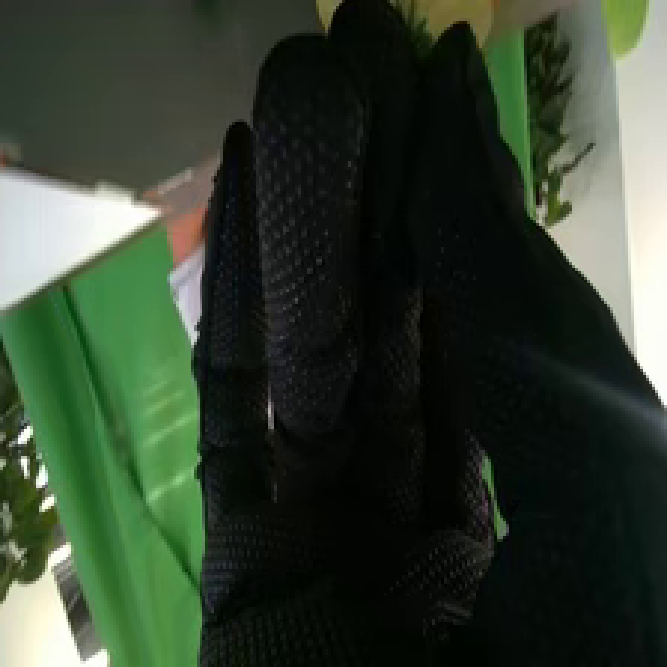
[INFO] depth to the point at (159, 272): 45.5 inches.
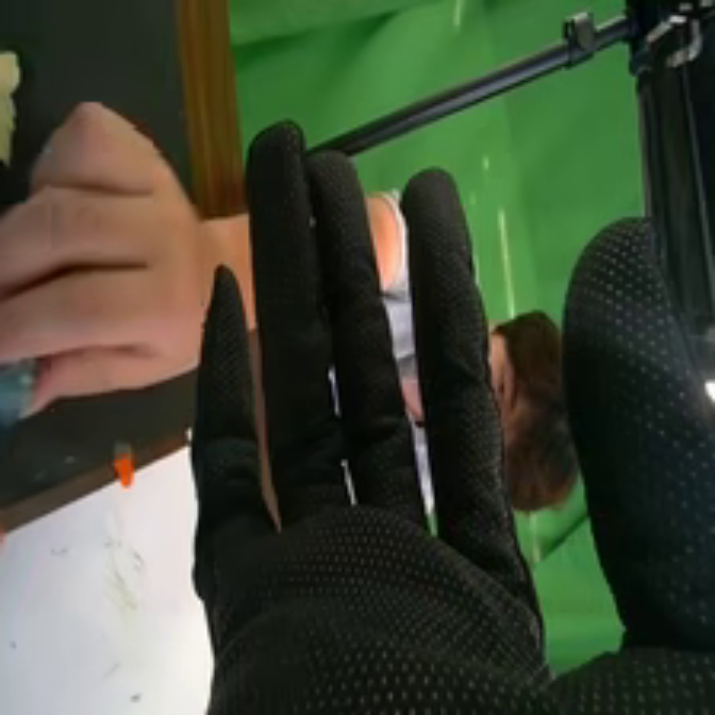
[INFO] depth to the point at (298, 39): 57.9 inches.
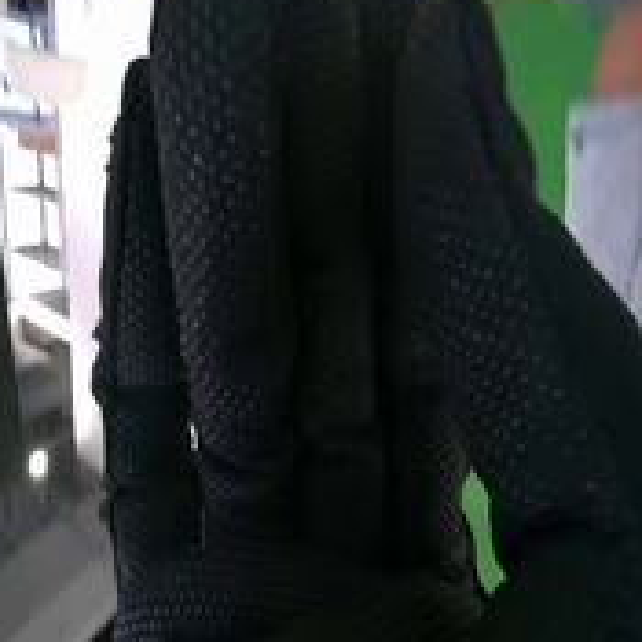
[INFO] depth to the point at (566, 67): 36.6 inches.
